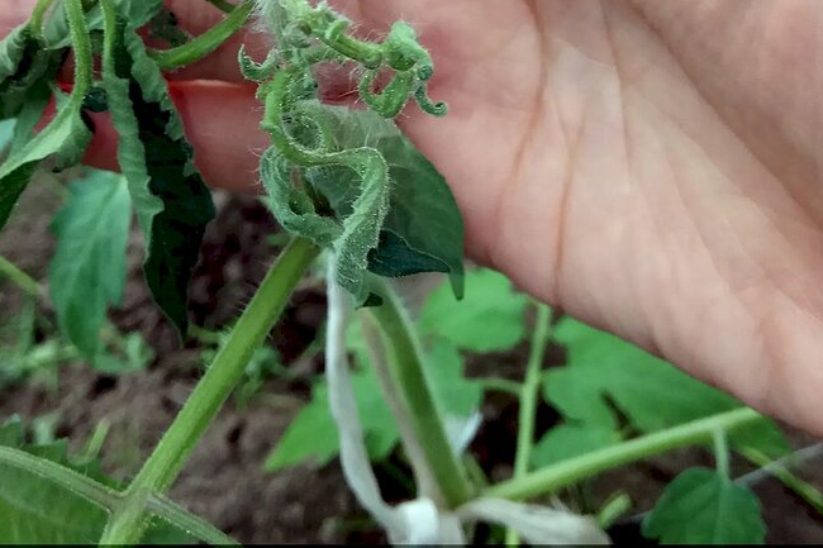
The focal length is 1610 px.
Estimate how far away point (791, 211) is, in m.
0.25
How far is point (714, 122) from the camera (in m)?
0.26
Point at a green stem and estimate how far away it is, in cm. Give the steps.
Pixel: (619, 456)
Edges: (485, 496), (759, 414)
Size in the image = √((759 - 485)² + (496 - 414)²) = 286 px
Physical size ≈ 5.0 cm
Distance = focal length · physical size / size in the image = 1610 · 5.0 / 286 = 28.1 cm
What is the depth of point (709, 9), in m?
0.24
